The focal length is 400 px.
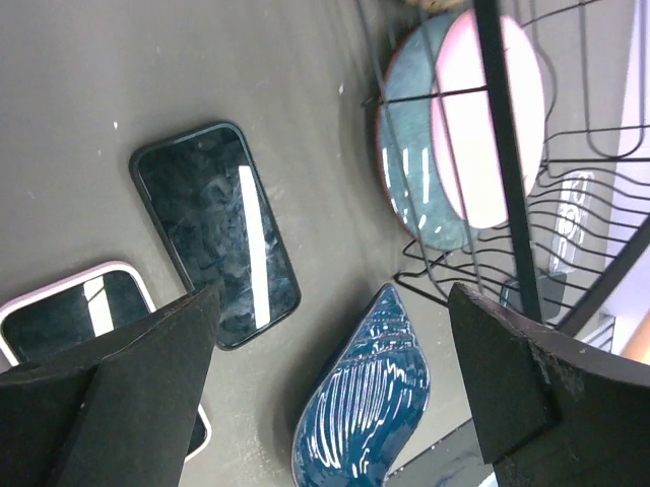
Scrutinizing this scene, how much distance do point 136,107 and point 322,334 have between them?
22.3 cm

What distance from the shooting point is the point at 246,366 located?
30.7 cm

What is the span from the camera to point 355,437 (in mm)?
362

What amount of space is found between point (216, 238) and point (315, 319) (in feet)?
0.389

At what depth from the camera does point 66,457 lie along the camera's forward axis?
0.223ft

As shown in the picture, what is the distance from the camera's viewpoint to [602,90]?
59.3cm

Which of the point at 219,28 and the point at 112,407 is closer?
the point at 112,407

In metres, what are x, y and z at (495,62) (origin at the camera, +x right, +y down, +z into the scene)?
(0.078, -0.086, 0.186)

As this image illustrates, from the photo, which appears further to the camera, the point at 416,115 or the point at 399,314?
the point at 399,314

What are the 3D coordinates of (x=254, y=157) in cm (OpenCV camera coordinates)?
(-5.4, -6.2, 28.2)

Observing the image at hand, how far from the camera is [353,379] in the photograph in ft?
1.129

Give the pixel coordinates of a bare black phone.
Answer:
[214, 233]

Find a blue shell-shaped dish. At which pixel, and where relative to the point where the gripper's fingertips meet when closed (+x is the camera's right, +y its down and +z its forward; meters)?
(365, 407), offset (0.031, 0.131, 0.213)

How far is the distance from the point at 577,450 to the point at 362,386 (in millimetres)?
296

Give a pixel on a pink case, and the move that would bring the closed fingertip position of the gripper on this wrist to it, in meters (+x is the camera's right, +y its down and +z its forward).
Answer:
(71, 308), offset (-0.146, 0.017, 0.071)

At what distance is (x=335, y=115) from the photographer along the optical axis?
0.317 m

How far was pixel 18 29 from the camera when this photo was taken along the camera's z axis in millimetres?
198

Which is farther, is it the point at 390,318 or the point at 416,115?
the point at 390,318

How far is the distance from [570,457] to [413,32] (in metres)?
0.315

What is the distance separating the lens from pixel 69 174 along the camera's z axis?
21.9 cm
